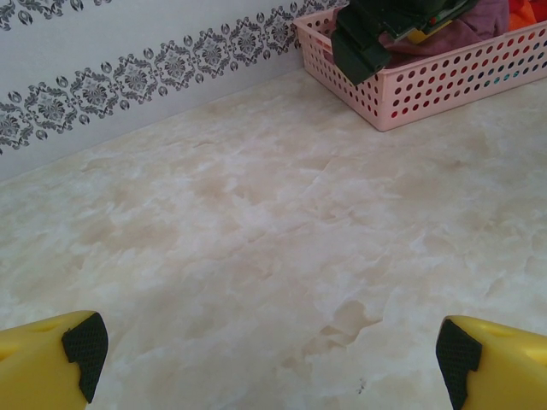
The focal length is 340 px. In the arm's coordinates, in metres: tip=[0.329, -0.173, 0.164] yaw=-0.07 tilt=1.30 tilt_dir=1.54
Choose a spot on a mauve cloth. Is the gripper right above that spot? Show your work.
Mauve cloth: pixel (485, 21)
Where the gripper would land: below the image
Gap right in the image: about 0.238 m
Gap up in the image: about 0.377 m
Image right, in the arm's axes = (cos(yaw), sin(yaw)) = (cos(-0.07), sin(-0.07)) = (0.998, -0.070)
Image up, in the arm's axes = (-sin(yaw), cos(yaw)) = (0.070, 0.998)
Move = gap right * image right + gap up * image up = 0.238 * (0.998, -0.070) + 0.377 * (0.070, 0.998) = (0.264, 0.360) m
New position = tip + move = (0.329, -0.173) + (0.264, 0.360) = (0.593, 0.187) m
Length of the move = sqrt(0.264^2 + 0.360^2) = 0.446 m
Lined up (within 0.02 m)? 0.446 >= 0.02, so no
